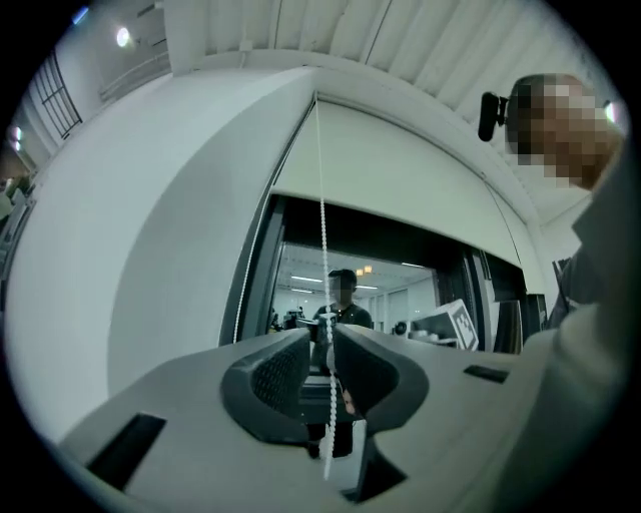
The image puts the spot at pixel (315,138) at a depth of 19in.
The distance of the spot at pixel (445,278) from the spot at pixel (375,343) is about 30in.
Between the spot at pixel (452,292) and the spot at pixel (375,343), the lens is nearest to the spot at pixel (375,343).
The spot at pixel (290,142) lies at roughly 18in from the camera.
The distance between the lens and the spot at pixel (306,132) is 19in.
